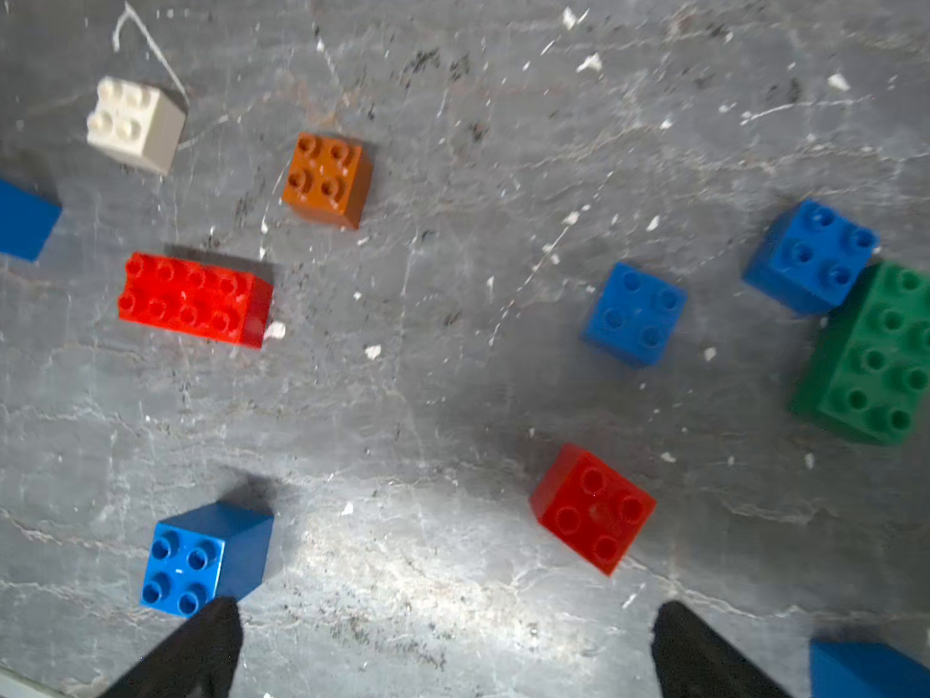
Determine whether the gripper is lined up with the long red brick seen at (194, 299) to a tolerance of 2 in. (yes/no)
No.
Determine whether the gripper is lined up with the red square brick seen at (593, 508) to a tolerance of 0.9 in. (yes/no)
No.
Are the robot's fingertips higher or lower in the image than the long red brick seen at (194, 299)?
Lower.
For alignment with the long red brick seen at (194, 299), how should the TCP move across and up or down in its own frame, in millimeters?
left by 122; up by 28
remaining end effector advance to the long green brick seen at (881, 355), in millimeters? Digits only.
90
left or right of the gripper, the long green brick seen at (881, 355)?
right
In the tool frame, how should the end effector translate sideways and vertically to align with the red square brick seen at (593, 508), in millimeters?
right by 50; down by 23
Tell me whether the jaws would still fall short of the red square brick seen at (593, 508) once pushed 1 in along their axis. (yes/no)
Yes.
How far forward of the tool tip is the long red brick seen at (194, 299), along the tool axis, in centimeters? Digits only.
13.1
